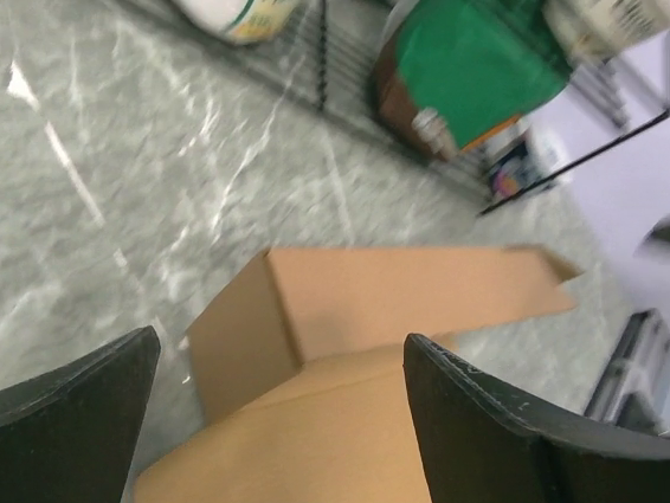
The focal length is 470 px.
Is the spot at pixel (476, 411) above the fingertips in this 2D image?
no

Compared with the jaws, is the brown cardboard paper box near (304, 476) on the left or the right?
right

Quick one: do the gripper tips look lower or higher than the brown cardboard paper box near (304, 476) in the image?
higher

